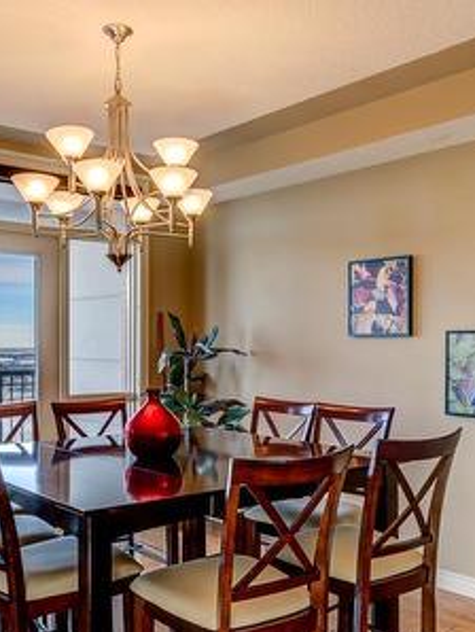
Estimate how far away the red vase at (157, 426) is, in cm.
272.5
